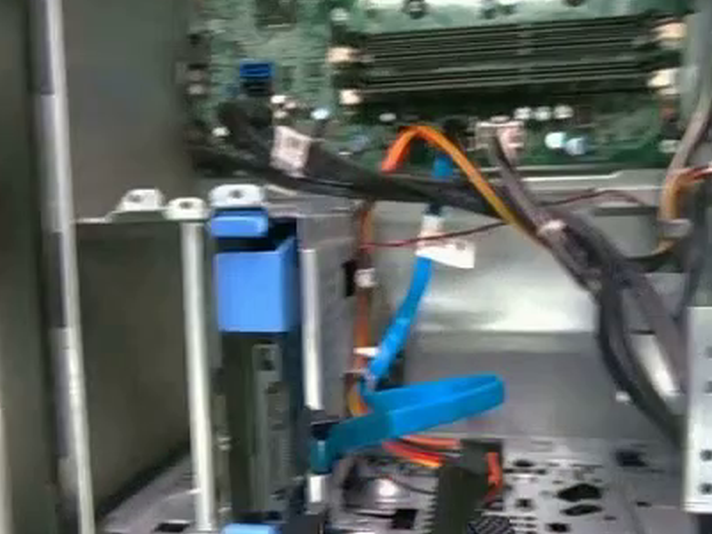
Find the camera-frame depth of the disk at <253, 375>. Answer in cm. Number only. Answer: 23.8
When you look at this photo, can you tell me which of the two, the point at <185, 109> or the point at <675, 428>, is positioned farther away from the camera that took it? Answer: point at <185, 109>
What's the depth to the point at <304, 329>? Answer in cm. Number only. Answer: 24.1
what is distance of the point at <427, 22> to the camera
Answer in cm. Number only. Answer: 35.1
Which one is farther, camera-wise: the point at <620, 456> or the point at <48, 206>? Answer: point at <620, 456>
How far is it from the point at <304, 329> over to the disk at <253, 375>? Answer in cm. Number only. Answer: 2.3
